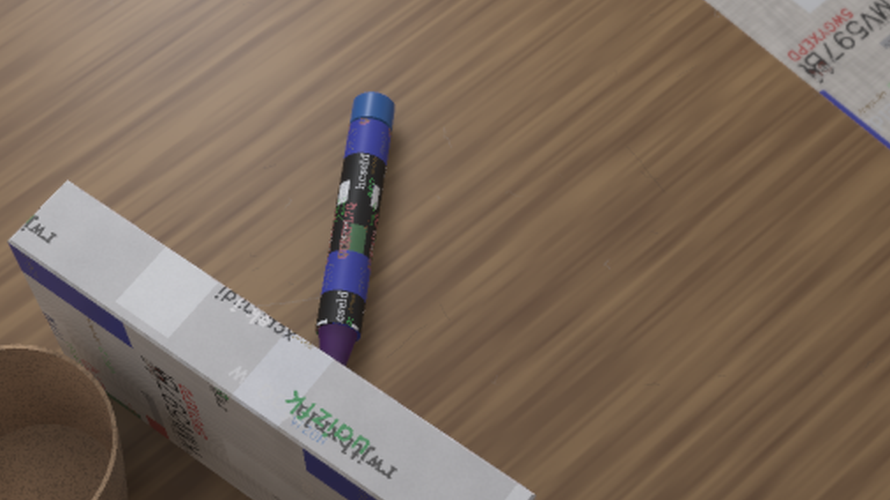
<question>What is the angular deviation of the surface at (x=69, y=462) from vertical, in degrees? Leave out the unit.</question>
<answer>90</answer>
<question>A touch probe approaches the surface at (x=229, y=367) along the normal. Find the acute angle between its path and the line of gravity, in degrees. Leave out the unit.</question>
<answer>0</answer>
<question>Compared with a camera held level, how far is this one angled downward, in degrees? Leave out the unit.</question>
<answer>60</answer>
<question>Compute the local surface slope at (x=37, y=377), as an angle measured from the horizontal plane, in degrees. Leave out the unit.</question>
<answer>84</answer>
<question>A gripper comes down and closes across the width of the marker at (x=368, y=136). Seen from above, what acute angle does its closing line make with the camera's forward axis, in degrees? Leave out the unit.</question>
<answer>84</answer>
